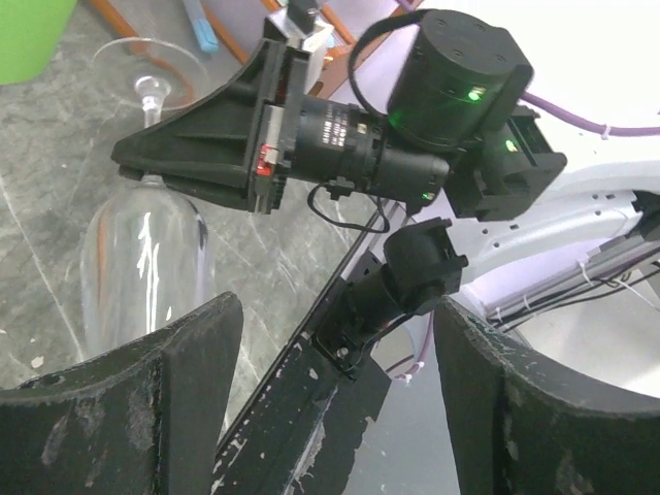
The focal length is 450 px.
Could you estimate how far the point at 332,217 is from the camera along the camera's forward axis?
622mm

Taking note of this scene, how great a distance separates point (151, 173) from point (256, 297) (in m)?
0.206

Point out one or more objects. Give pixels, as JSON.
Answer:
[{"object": "wine glass", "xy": [145, 258]}]

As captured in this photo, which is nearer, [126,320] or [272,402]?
[126,320]

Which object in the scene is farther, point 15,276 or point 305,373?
point 305,373

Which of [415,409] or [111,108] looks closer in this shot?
[111,108]

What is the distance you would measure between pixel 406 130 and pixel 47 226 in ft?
0.913

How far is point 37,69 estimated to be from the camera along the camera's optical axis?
0.629 ft

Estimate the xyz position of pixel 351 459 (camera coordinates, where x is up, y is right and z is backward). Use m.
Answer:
(-0.201, 0.020, -0.418)

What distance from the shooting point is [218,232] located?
46.2 cm

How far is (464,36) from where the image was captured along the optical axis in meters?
0.239

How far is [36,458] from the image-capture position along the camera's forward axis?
0.188 feet

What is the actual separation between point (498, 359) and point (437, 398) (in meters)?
0.514

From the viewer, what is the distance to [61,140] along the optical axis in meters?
0.395

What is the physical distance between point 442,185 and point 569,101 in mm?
442

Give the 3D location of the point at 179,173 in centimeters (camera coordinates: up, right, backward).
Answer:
(4.3, -8.7, -26.5)

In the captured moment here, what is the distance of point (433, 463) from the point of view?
492 mm

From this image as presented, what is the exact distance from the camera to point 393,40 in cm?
65.6
